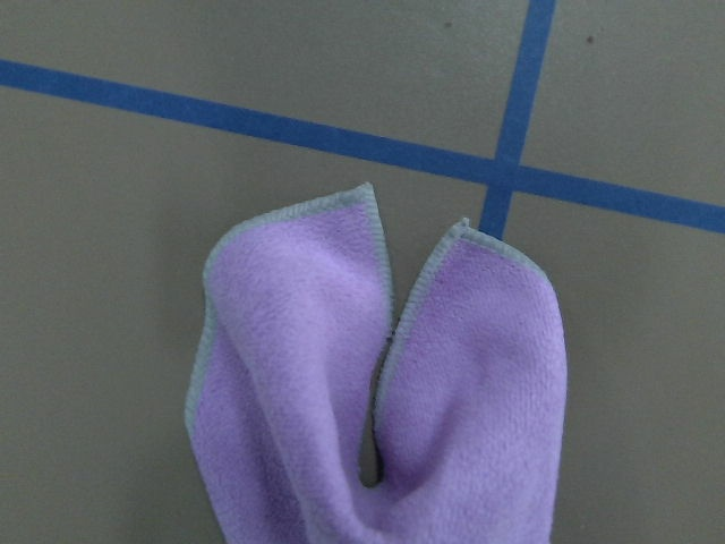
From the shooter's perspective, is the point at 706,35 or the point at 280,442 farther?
the point at 706,35

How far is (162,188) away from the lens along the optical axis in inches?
8.19

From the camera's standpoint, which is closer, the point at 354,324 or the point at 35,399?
the point at 354,324

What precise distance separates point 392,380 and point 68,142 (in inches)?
6.25

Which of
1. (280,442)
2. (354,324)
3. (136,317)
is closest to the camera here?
(280,442)

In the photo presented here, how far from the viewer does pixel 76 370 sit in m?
0.21

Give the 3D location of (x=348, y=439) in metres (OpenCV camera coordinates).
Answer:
(-0.006, 0.062, 0.194)

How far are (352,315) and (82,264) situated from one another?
113 mm

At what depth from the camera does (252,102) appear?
0.20 metres

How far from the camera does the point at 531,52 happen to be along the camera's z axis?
20.1 cm

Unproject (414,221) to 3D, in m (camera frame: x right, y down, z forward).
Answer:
(0.020, -0.019, 0.206)

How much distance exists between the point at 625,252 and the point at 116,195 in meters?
0.20

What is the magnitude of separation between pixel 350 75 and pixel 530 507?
6.48 inches

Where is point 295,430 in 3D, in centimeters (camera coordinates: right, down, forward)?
(-2.0, 4.7, 15.3)

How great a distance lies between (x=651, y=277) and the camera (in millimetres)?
206

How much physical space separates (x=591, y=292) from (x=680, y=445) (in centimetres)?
7.2

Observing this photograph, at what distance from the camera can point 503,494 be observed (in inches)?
6.12

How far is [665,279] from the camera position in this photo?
20.6 cm

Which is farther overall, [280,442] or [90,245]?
[90,245]

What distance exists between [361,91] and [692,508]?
0.21 meters

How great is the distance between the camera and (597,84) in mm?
202

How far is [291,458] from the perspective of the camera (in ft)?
0.50

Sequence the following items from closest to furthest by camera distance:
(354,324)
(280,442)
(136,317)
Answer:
(280,442)
(354,324)
(136,317)
